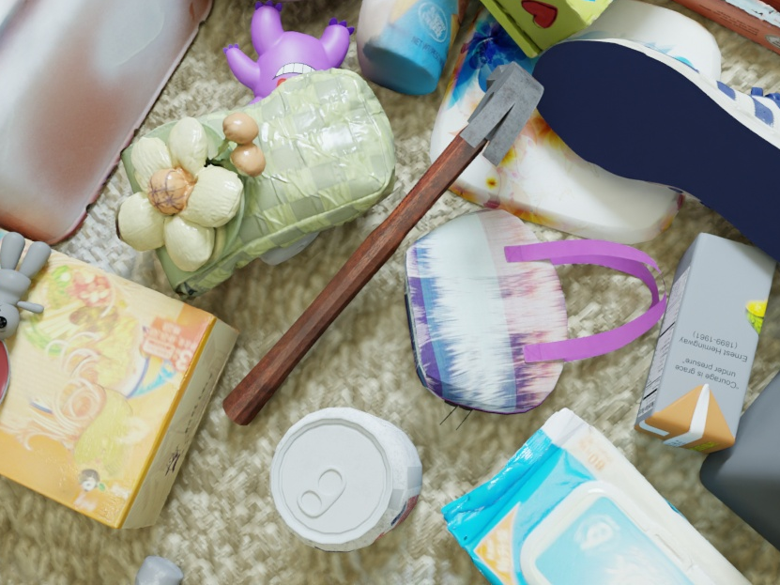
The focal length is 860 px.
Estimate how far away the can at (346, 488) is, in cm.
52.1
